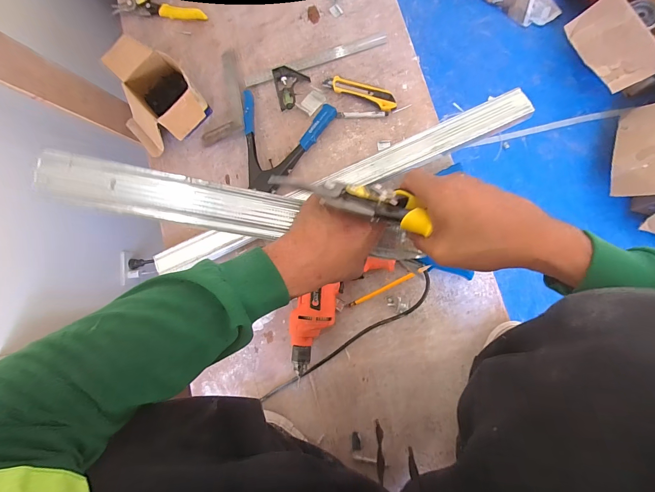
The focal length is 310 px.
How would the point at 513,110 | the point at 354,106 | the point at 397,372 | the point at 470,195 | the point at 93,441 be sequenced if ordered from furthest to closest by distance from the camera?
the point at 354,106 → the point at 397,372 → the point at 513,110 → the point at 470,195 → the point at 93,441

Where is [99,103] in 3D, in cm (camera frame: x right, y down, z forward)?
(-55.3, -34.4, 75.4)

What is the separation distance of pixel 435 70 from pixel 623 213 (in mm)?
879

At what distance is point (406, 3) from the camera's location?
47.91 inches

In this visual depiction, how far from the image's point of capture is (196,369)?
0.829ft

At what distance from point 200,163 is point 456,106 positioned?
3.583ft

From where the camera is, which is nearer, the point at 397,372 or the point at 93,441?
the point at 93,441

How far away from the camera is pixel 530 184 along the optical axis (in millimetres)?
1206

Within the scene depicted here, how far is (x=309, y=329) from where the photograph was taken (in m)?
0.528

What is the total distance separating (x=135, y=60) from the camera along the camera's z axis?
1.949ft

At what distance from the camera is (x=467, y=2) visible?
126.0cm

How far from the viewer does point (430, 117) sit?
594 millimetres

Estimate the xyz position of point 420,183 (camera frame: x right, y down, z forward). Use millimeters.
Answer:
(93, -62, 312)

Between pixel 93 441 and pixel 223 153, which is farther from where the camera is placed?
pixel 223 153

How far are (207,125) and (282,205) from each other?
414 mm

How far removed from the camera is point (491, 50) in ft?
4.152

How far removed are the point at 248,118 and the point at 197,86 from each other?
139 millimetres

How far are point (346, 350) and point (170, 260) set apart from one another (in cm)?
38.8

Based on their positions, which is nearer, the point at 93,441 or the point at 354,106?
the point at 93,441

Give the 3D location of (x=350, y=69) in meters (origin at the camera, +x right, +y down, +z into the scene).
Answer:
(0.045, -0.352, 0.621)

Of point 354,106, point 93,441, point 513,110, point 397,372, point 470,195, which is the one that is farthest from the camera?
point 354,106

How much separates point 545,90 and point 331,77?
1.057 meters

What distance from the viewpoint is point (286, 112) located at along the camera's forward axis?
2.064 feet
